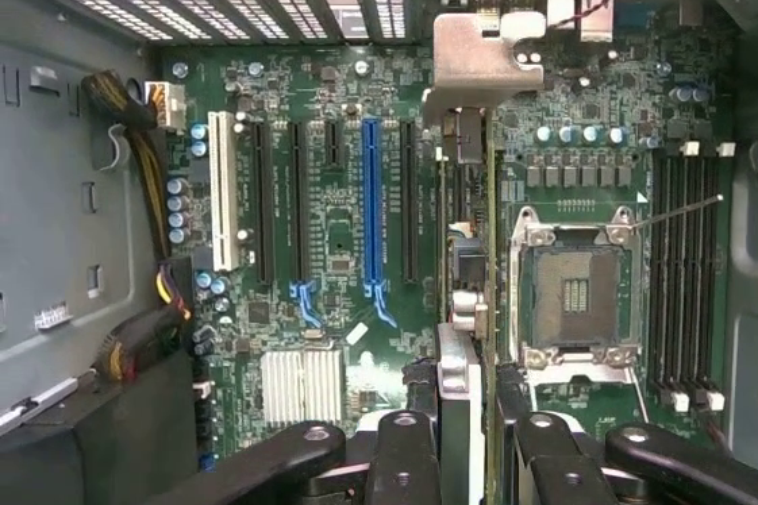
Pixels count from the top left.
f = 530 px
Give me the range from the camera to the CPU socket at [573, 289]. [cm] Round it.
31

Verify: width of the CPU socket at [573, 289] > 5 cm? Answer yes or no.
Yes.

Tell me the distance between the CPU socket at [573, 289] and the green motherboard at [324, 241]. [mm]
145

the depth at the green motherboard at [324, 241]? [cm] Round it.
30

